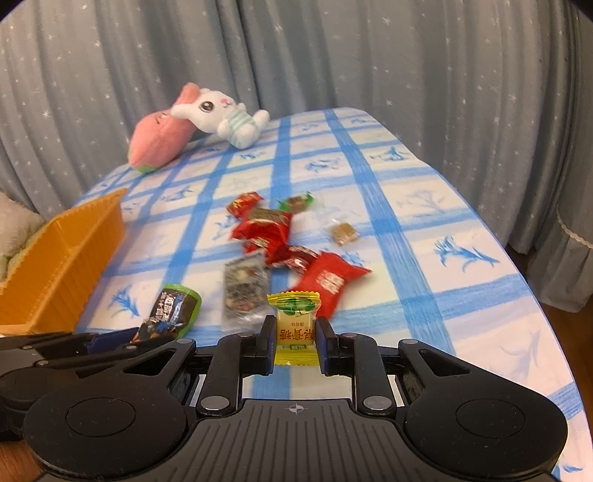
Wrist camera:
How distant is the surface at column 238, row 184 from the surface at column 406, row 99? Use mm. 625 mm.
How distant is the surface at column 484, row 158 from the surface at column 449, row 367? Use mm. 1083 mm.
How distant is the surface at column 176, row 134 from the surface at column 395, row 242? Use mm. 530 mm.
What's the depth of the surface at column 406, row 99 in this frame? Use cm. 69.3 cm.
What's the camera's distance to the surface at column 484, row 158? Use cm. 82.4 cm.
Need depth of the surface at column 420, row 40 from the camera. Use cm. 55.4 cm.
